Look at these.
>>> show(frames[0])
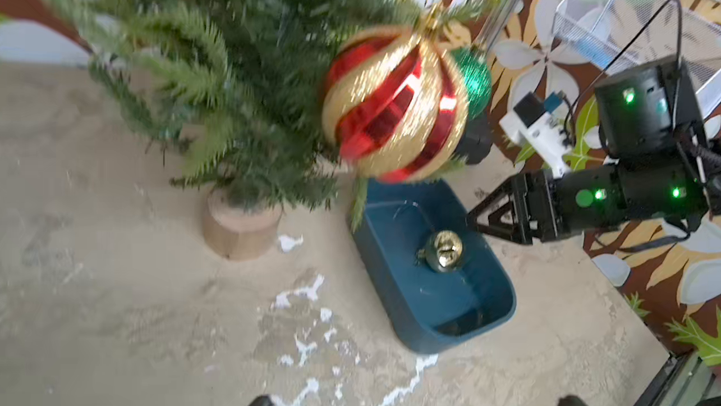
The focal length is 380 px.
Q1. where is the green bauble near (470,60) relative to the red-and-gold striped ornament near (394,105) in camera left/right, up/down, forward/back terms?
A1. 5.3 centimetres right; 6.7 centimetres up; 13.4 centimetres forward

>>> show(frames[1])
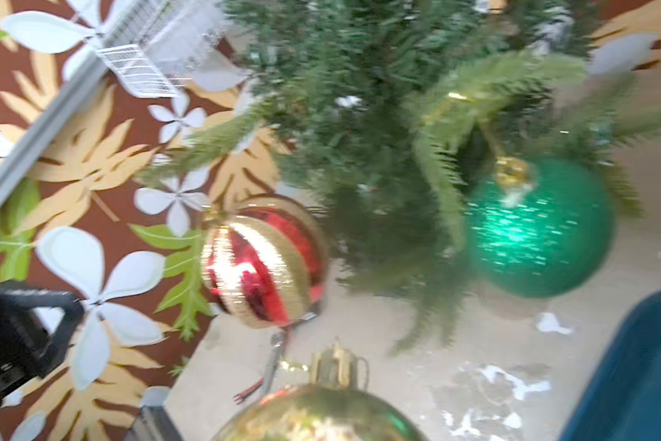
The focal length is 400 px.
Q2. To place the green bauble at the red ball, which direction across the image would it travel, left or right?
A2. left

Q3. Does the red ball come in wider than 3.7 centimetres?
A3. yes

